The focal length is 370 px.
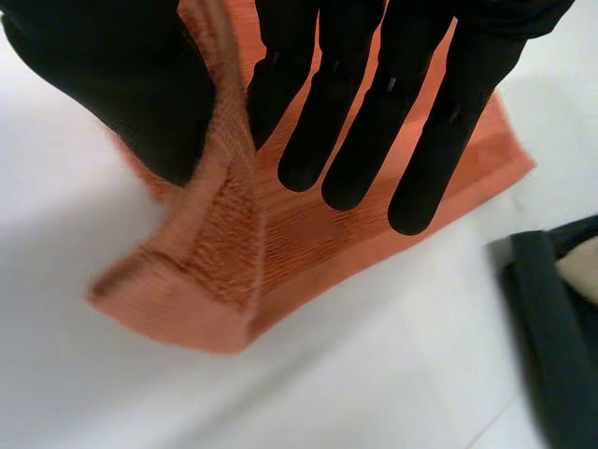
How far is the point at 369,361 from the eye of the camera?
21.2cm

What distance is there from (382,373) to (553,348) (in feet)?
0.354

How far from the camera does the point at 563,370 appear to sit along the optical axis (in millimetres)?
218

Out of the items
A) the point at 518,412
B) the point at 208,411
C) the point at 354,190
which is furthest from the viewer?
the point at 518,412

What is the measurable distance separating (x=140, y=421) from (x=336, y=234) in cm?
13.8

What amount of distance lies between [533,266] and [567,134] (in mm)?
189

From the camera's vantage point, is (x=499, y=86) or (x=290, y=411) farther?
(x=499, y=86)

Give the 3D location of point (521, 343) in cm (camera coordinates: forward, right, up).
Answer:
(25.7, 15.9, -8.6)

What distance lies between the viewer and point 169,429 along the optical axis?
17.1 centimetres

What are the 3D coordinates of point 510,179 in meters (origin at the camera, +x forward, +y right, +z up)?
(0.294, 0.173, 0.034)

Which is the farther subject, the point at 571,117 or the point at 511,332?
the point at 571,117

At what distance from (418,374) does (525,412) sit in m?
0.089

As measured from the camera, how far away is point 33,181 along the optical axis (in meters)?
0.174

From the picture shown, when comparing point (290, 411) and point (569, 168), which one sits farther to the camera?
point (569, 168)

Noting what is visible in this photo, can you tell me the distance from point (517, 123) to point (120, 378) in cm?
34.9

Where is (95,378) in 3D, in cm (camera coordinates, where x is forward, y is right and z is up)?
(16.6, -9.1, -7.1)

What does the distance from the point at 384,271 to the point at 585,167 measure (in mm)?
266

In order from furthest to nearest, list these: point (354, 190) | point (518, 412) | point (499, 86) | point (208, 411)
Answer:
1. point (499, 86)
2. point (518, 412)
3. point (208, 411)
4. point (354, 190)

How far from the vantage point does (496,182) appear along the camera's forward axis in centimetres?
28.6

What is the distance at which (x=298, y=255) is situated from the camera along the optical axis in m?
0.208

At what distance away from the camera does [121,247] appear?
182 mm

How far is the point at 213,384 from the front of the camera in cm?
18.2

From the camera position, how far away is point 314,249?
213mm
